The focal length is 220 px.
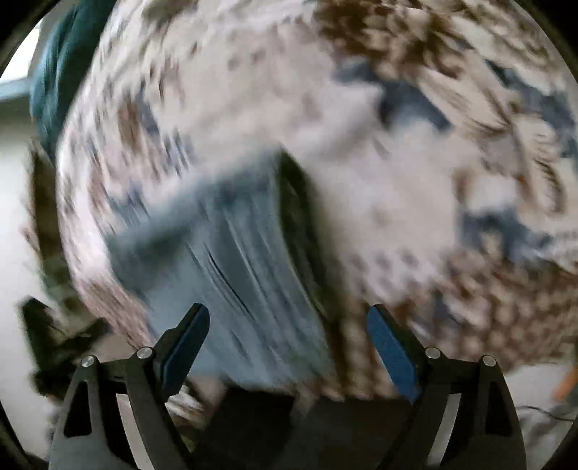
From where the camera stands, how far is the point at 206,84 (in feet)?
0.504

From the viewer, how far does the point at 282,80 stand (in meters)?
0.129

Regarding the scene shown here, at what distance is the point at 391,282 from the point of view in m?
0.146

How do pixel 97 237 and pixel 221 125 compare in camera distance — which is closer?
pixel 221 125

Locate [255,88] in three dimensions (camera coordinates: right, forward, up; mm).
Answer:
(-23, 139, 127)

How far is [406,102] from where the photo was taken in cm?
10.4

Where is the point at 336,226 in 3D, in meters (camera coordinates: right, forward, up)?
(0.037, 0.155, 0.016)

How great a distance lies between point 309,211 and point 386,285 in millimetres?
79

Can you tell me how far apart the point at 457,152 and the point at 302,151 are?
10.7 cm

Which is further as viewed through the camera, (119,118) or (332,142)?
(119,118)

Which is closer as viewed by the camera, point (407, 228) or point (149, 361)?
point (149, 361)

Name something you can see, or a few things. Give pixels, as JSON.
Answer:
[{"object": "pants", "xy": [231, 260]}]

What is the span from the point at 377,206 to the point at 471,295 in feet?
0.333

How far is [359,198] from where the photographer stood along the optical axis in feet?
0.465

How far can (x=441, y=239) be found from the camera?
12.1 cm

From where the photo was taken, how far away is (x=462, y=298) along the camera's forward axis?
0.400ft

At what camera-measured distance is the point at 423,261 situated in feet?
0.431

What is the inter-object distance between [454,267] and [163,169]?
283mm
